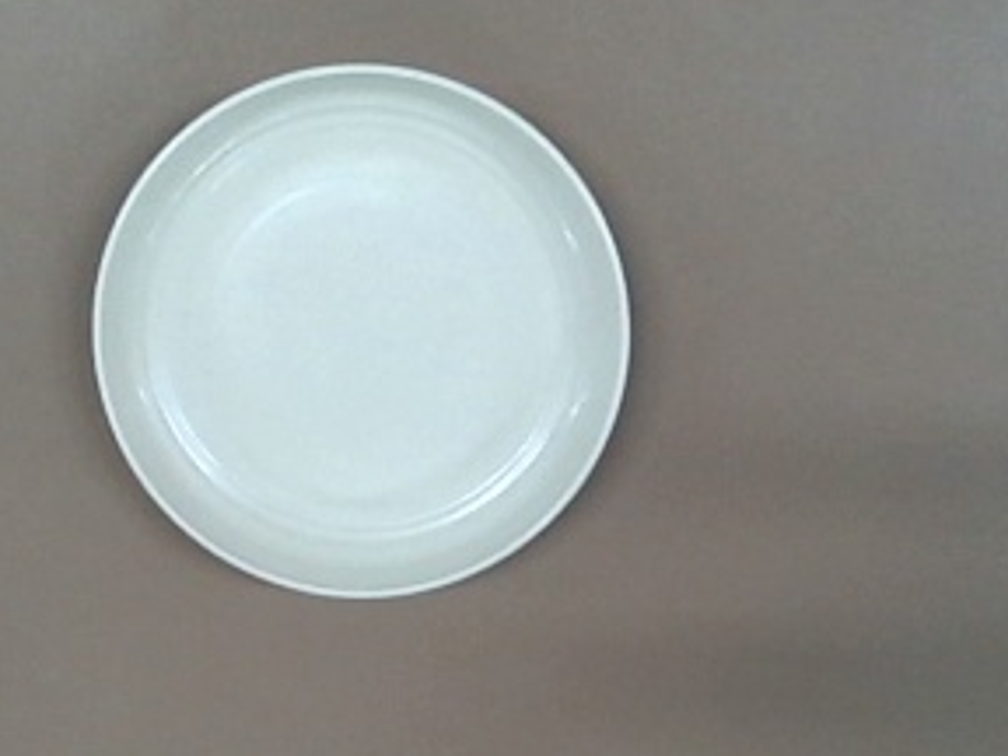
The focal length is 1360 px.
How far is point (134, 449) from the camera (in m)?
0.513
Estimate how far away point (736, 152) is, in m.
0.509
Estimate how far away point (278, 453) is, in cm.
53.2
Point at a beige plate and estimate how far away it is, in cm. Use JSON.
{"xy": [362, 330], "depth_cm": 52.1}
